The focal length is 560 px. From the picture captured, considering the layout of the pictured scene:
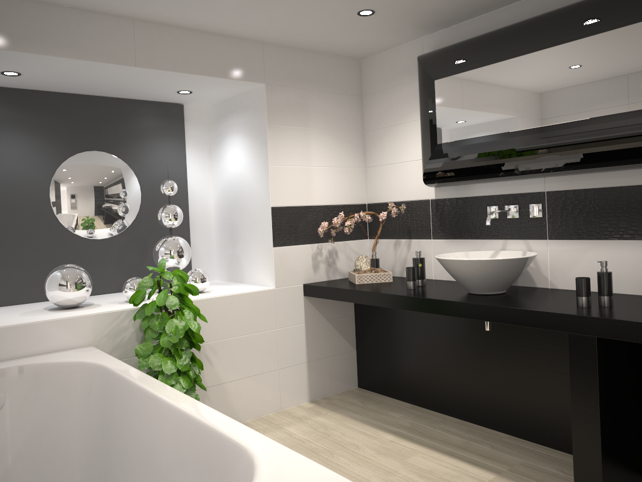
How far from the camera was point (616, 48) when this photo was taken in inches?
102

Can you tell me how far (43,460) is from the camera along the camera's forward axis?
267 centimetres

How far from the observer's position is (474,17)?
3501mm

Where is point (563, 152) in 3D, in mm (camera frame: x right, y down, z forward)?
(1249, -360, 2864)

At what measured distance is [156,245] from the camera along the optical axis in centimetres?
383

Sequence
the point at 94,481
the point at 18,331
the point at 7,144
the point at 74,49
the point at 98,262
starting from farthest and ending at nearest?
1. the point at 98,262
2. the point at 7,144
3. the point at 74,49
4. the point at 18,331
5. the point at 94,481

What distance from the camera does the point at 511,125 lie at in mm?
3047

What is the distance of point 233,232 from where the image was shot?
4232 mm

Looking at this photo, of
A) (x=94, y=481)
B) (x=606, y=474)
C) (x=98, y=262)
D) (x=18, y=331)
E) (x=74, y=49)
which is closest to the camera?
(x=606, y=474)

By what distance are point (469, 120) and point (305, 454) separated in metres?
2.13

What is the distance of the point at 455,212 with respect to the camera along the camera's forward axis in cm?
370

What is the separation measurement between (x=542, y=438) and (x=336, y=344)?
61.8 inches

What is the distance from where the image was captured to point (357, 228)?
430 cm

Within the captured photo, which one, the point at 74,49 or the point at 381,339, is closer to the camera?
the point at 74,49

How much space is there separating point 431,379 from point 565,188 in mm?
1502

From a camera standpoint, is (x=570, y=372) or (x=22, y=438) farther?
(x=22, y=438)

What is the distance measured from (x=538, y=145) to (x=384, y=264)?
163cm

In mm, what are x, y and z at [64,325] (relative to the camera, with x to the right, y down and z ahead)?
(-1372, 550, 2977)

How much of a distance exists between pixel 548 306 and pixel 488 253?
2.66 feet

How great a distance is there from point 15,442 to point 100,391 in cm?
49

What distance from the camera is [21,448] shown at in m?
2.66

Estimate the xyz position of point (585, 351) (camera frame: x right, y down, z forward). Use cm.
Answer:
(113, 55, 238)

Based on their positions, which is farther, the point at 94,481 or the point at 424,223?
the point at 424,223
